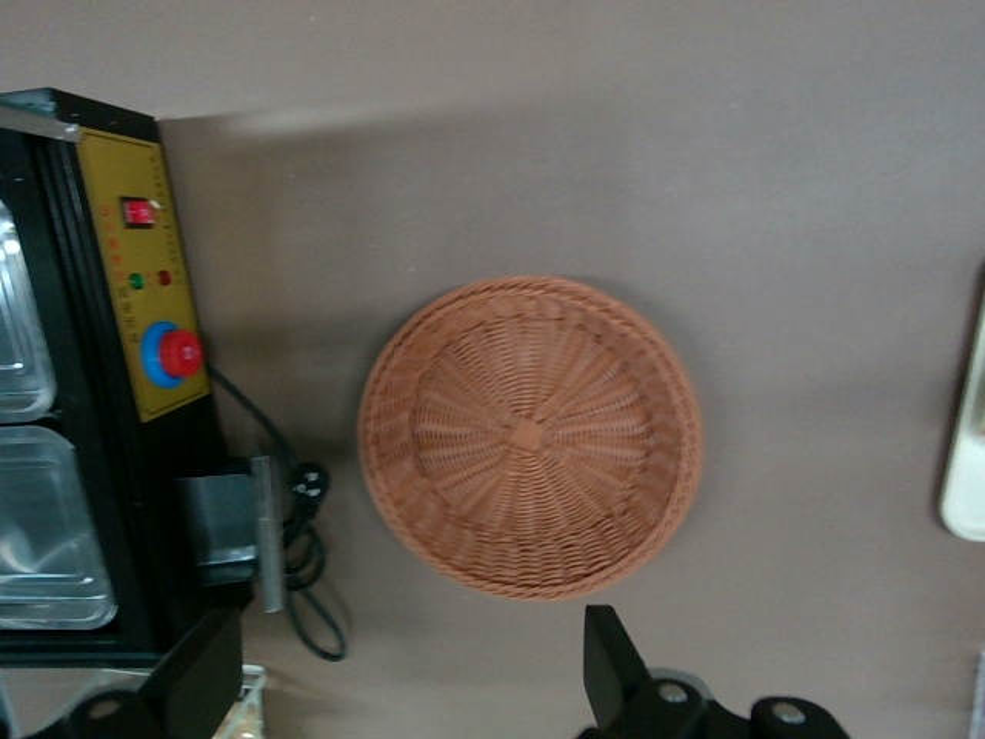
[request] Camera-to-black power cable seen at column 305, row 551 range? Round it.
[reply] Close to 24 inches.
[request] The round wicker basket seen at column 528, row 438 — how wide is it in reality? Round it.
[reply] Probably around 11 inches.
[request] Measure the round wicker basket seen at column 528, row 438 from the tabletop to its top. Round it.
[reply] Its top is 2 inches up.
